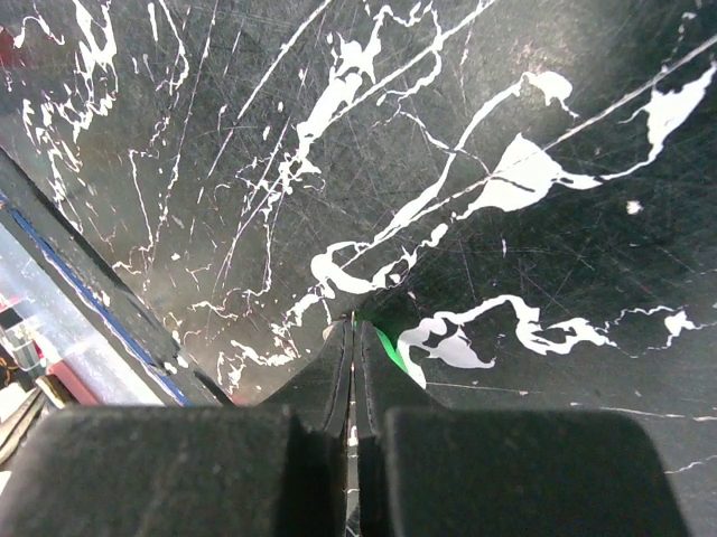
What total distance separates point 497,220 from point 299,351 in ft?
0.398

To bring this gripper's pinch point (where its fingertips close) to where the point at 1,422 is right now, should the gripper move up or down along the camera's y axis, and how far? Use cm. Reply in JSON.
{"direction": "down", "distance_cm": 29.8}

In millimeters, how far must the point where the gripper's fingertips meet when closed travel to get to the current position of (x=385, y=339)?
12

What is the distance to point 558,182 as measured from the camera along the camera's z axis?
9.2 cm

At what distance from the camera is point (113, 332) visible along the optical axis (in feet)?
1.216

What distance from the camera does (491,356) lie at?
0.427ft

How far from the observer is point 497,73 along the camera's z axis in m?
0.087

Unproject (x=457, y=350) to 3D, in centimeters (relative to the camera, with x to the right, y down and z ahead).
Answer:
(3.1, 2.4, 13.7)

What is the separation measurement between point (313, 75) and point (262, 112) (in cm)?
2.5

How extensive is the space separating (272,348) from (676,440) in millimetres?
160

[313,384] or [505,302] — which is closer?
[313,384]

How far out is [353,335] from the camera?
0.426ft

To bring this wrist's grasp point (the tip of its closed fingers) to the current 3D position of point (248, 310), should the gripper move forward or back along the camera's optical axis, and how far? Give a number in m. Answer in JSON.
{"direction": "forward", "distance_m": 0.058}

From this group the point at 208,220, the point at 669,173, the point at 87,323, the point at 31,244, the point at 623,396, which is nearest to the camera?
the point at 669,173

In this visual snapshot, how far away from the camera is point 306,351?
0.640 ft

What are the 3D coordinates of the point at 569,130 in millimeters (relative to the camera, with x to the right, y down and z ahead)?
(41, -28, 85)

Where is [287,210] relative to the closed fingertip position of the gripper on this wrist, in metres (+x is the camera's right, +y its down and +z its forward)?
(-0.023, -0.041, 0.001)

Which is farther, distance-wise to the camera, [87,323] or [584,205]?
[87,323]

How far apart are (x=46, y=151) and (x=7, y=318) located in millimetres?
623

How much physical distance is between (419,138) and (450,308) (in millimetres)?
51

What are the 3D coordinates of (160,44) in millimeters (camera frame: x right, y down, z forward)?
(-65, -75, 142)

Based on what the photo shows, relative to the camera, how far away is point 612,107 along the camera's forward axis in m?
0.079

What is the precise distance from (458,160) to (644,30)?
0.136 ft

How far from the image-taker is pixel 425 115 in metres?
0.101

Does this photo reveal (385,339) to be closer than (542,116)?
No

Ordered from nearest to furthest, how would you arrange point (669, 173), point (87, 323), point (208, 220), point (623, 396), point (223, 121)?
point (669, 173) → point (623, 396) → point (223, 121) → point (208, 220) → point (87, 323)

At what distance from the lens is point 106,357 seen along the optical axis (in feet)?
1.502
